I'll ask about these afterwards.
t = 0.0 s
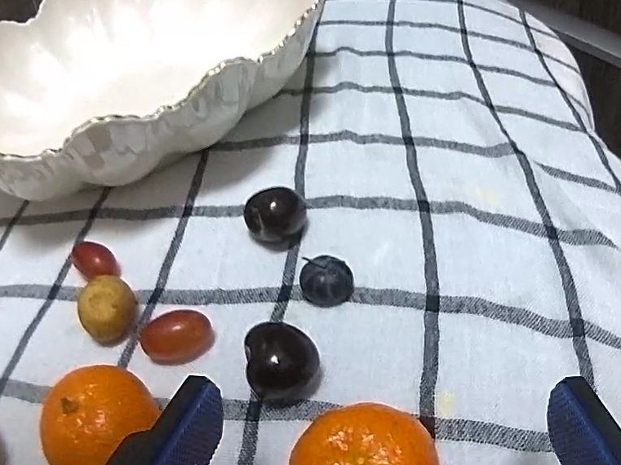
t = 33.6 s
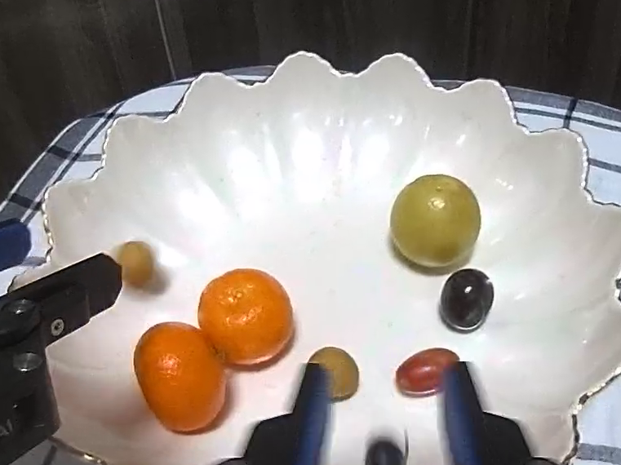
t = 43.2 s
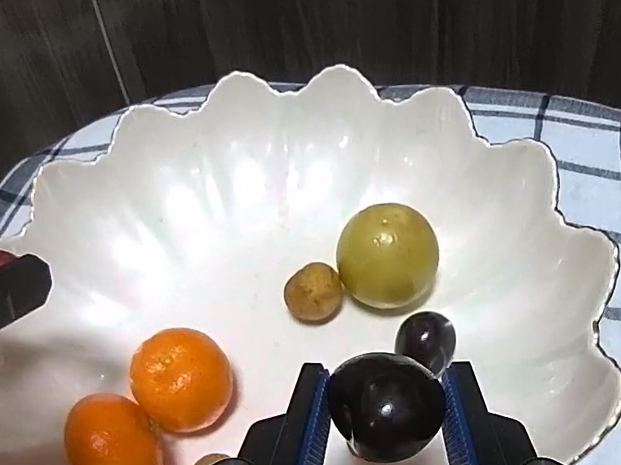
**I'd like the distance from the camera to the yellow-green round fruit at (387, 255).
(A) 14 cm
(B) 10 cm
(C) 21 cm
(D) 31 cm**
C

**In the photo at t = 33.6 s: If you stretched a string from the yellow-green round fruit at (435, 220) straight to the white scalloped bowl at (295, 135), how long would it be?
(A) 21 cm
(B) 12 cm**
B

